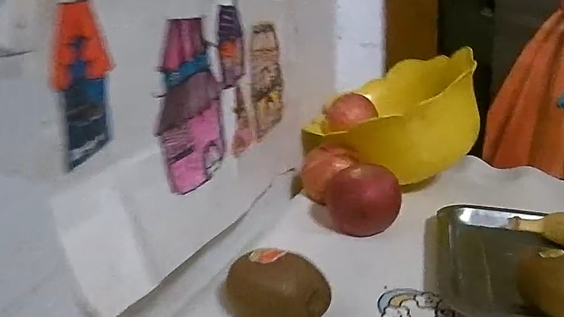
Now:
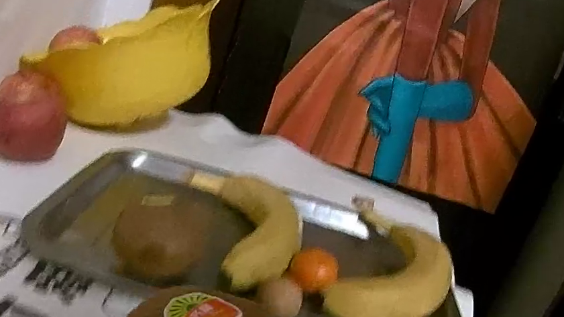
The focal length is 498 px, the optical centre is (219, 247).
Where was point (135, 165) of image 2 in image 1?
[464, 219]
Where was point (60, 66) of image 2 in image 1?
[366, 135]
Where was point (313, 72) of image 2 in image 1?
[516, 94]
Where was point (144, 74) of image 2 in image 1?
[442, 133]
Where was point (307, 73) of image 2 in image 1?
[511, 95]
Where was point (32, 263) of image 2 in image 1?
out of view
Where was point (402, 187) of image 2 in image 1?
out of view
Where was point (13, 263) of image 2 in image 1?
out of view
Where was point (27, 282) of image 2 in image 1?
out of view
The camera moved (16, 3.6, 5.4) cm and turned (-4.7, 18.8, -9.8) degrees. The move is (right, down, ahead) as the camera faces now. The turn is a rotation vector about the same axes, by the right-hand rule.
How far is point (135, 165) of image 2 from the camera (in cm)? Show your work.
In image 1: (464, 219)
Lens distortion: too large to triangulate
Estimated depth ≈ 43.4 cm
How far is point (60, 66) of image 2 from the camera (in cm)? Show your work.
In image 1: (366, 135)
Lens distortion: too large to triangulate
Estimated depth ≈ 44.3 cm
